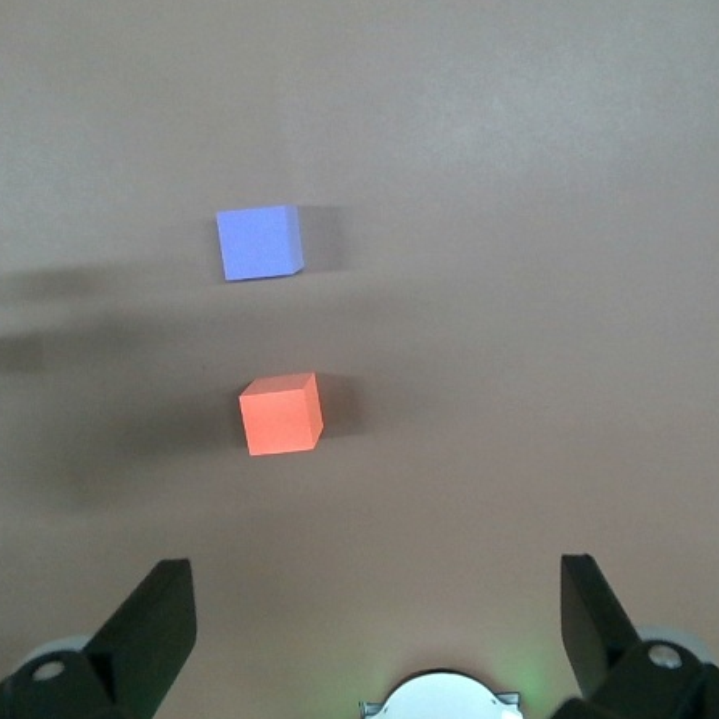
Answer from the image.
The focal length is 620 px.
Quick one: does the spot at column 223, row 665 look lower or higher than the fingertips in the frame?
lower
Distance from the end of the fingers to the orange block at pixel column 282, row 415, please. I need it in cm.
approx. 42.9 cm
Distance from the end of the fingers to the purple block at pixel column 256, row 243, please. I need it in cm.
approx. 42.7 cm
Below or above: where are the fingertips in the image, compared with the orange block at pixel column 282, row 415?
below
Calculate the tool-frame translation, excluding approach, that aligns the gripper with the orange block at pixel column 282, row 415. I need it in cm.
left 11.2 cm; down 5.8 cm
